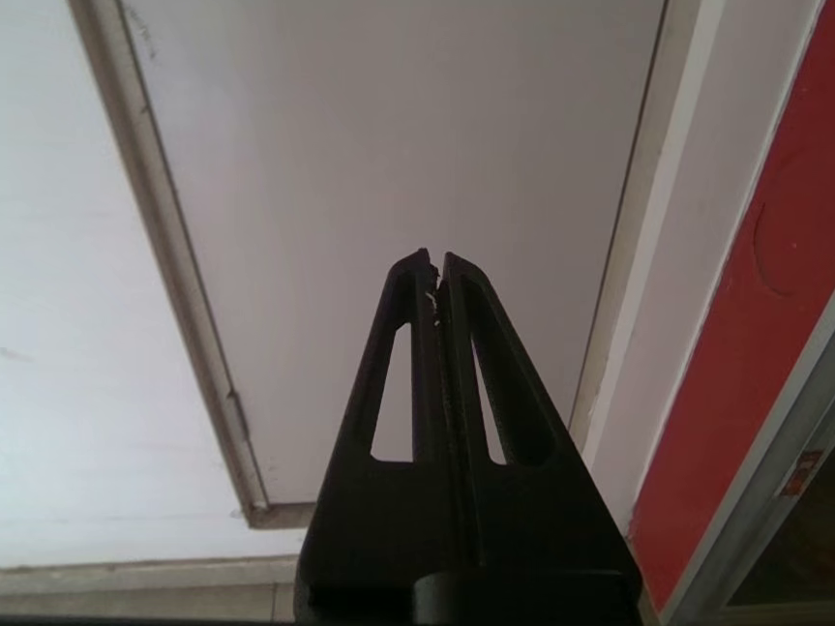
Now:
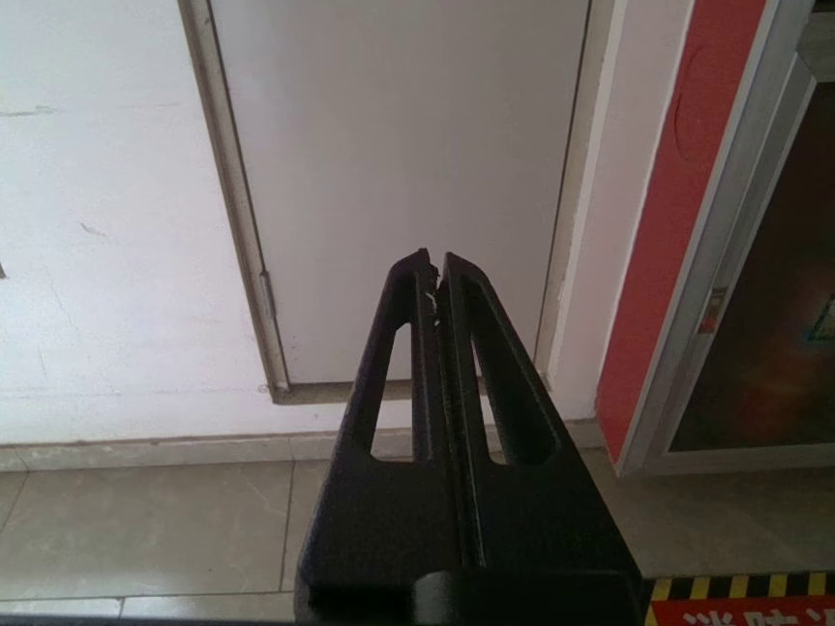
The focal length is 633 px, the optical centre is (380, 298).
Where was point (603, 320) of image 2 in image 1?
[645, 443]
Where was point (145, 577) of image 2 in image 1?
out of view
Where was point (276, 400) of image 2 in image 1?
[252, 523]
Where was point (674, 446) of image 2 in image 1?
[735, 601]
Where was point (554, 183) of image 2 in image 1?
[592, 293]
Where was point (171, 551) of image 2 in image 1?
out of view
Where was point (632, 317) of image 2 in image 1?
[686, 452]
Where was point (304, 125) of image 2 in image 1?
[275, 231]
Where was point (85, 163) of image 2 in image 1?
out of view
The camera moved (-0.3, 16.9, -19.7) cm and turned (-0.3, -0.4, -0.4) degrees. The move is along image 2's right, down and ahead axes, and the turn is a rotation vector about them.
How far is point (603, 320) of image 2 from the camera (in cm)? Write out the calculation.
Match in image 1: (645, 443)
Lens distortion: small
Without the rotation = (645, 443) rotated by (0.3, 0.4, 0.4) degrees = (649, 442)
Disparity in y = 442 − 320 = 122 px
Pixels from centre = 442 − 298 = 144 px
Depth = (focal length × move down − pixels from centre × move ahead) ÷ disparity = (633 × 16.9 − 144 × (-19.7)) ÷ 122 = (10697.7 − (-2836.8)) ÷ 122 = 13534.5 ÷ 122 = 110.9 cm
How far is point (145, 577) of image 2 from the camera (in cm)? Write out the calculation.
Match in image 1: out of view, so can't triangulate
Estimated depth ≈ 116.0 cm
